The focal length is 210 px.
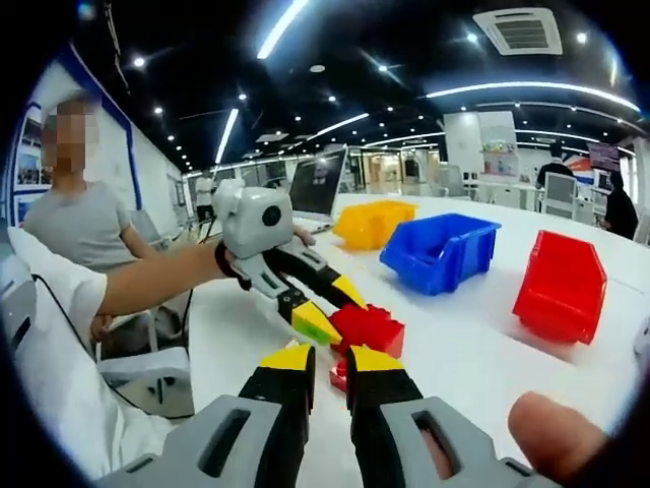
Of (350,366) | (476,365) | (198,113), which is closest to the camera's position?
(350,366)

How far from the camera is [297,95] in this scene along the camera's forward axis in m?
3.19

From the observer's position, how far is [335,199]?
0.62m

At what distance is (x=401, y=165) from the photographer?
4.78 metres

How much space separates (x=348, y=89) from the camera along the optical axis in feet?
10.41

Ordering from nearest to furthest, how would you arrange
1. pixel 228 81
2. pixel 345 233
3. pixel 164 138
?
pixel 345 233
pixel 228 81
pixel 164 138

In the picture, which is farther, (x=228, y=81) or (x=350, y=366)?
(x=228, y=81)

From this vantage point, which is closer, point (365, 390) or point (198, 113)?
point (365, 390)

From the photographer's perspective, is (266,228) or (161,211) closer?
(266,228)

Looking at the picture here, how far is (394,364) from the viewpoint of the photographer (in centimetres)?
8.5

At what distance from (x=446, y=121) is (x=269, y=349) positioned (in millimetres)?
5982

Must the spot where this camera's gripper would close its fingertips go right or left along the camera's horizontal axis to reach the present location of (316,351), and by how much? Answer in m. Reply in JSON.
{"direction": "left", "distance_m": 0.024}

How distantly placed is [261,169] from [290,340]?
5676 millimetres

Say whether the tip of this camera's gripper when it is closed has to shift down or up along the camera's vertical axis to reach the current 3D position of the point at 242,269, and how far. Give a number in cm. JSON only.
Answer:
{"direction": "up", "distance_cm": 3.1}

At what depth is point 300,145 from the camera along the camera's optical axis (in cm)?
516.0

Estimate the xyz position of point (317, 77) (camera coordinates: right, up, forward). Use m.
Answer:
(-0.193, 2.699, 2.666)

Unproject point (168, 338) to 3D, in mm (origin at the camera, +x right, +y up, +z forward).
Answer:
(-483, -276, 463)

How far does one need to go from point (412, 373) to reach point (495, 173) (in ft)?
13.26

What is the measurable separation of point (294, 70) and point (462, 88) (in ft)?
9.86

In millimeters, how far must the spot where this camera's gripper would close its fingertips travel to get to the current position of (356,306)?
69

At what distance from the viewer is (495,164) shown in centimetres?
269.2

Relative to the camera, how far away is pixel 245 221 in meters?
0.20

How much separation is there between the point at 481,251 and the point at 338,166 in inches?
19.37

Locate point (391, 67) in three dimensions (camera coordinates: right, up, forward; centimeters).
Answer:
(95.0, 272.9, 233.4)

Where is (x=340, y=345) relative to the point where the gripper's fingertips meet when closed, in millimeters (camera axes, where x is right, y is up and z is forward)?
(-2, -30, 44)

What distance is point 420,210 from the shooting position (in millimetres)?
758

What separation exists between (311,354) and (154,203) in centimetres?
466.8
